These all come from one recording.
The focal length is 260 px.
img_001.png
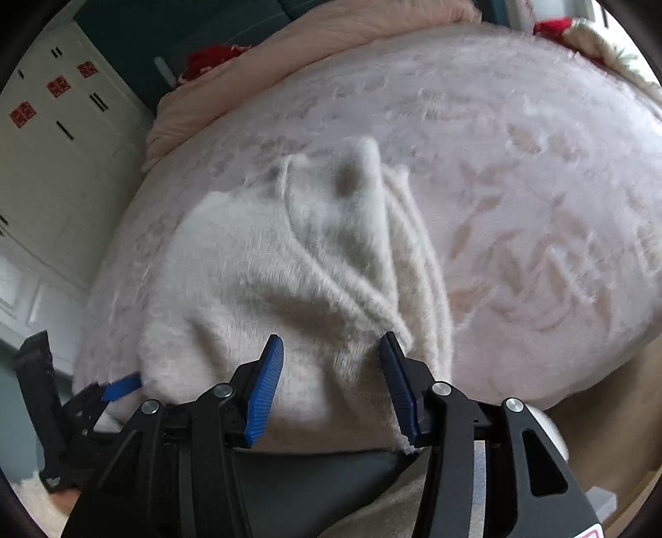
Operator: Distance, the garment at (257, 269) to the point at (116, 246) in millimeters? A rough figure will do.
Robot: 850
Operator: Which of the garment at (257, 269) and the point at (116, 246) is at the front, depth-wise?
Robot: garment at (257, 269)
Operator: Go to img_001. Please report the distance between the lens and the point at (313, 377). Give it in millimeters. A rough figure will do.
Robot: 170
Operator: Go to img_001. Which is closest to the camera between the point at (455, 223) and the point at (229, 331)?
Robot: point at (229, 331)
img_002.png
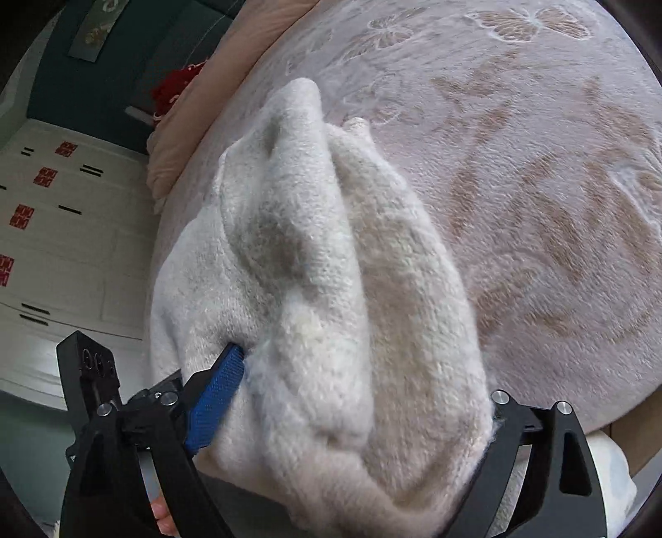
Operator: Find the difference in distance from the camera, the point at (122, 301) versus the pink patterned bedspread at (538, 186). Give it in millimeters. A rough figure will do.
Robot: 1012
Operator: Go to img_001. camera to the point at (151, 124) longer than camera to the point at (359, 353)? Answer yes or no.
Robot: Yes.
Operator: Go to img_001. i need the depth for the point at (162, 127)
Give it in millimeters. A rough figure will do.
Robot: 837
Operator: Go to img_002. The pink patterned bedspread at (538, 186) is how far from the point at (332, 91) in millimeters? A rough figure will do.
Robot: 259
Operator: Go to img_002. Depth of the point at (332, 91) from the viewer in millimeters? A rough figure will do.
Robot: 251
